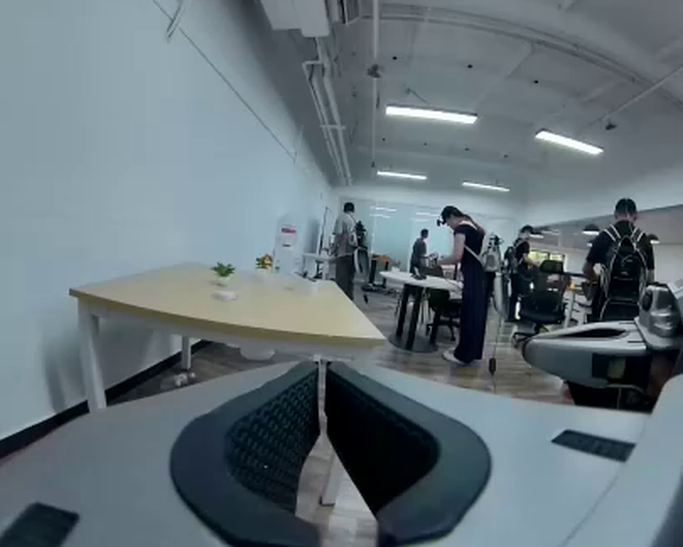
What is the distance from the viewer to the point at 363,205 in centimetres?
563.0

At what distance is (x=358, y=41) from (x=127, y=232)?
3.650m

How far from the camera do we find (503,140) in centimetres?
479.3

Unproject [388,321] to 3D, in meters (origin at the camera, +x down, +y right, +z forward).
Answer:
(0.728, 0.706, 3.816)

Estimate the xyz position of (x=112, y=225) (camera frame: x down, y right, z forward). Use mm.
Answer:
(-201, -1136, 969)

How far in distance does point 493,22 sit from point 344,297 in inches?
121.63

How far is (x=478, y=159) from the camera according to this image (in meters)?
5.337

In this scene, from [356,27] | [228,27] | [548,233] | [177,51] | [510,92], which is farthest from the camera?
[548,233]

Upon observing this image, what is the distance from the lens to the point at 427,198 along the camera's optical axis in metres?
5.458

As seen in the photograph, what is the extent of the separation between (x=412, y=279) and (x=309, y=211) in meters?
3.014

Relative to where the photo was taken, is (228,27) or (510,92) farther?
(510,92)

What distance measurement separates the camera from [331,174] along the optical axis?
556.7 centimetres

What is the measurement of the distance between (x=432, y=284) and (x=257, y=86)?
276.9 cm

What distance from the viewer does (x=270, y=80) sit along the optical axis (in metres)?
2.296

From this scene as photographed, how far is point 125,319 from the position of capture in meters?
0.659

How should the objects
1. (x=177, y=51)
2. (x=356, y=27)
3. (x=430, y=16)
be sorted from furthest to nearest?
(x=356, y=27) > (x=430, y=16) > (x=177, y=51)

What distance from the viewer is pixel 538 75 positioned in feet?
8.307

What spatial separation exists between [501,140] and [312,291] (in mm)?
6024

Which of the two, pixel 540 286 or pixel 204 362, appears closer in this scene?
pixel 204 362

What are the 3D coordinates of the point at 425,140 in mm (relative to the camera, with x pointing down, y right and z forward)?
(-3186, 2120, 5549)

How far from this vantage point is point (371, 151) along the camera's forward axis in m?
5.444

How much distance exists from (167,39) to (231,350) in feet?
7.858
